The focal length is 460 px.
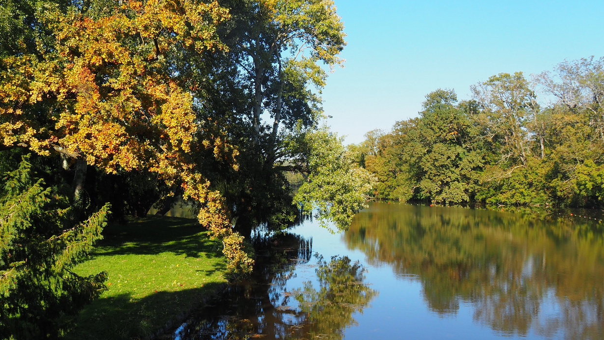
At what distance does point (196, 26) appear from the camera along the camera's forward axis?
51.6 ft

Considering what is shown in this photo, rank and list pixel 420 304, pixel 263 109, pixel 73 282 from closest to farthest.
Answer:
pixel 73 282 < pixel 420 304 < pixel 263 109

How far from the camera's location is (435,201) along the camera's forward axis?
69.1 m

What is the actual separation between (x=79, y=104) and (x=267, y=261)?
1240cm

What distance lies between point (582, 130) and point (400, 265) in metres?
43.8

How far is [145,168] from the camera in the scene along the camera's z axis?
1873 centimetres

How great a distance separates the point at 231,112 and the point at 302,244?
10.7 meters

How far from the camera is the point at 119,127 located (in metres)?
14.7

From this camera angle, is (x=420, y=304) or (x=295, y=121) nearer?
(x=420, y=304)

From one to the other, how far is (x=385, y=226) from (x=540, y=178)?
2904 centimetres

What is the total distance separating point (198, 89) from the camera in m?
18.8

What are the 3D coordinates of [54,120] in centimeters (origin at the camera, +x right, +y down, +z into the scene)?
(-1014, -201, 1853)

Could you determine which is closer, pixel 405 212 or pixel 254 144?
pixel 254 144

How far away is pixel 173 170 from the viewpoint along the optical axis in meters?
15.4

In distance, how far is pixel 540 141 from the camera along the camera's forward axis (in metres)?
61.9

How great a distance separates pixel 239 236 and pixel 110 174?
13.4 meters

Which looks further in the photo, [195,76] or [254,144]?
[254,144]

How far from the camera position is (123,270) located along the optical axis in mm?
16562

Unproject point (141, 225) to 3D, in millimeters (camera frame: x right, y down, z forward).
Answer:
(-10827, 3728, 30670)

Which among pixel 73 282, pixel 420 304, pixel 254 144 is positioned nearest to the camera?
pixel 73 282

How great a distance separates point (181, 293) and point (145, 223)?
18085 mm

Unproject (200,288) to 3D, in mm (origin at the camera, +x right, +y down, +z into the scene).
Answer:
(-3573, 4152, 16077)

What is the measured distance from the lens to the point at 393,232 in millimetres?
36274
